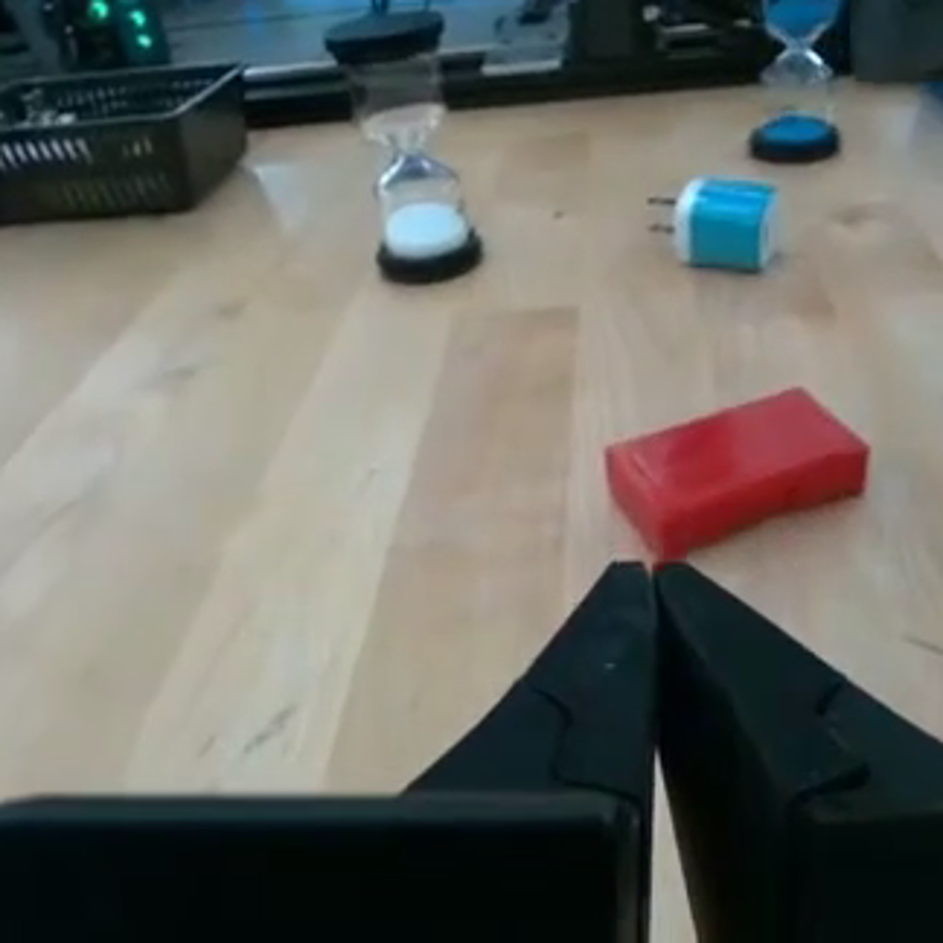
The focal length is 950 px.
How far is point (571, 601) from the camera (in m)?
0.23
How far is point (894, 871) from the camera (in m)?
0.04
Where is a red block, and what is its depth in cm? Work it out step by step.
Position in the image: (758, 461)
Edge pixels: (620, 508), (853, 437)
Size in pixels = sqrt((853 - 620)^2 + (508 - 437)^2) = 244 px
Physical size: about 6.4 cm
Distance = focal length * physical size / size in pixels = 950 * 6.4 / 244 = 24.9 cm
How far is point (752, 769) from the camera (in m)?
0.07
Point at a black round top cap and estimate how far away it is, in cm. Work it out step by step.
Position in the image: (388, 36)
Edge pixels: (328, 45), (440, 29)
Size in pixels = sqrt((440 - 328)^2 + (45 - 29)^2) = 113 px
Physical size: about 4.2 cm
Distance = focal length * physical size / size in pixels = 950 * 4.2 / 113 = 35.3 cm
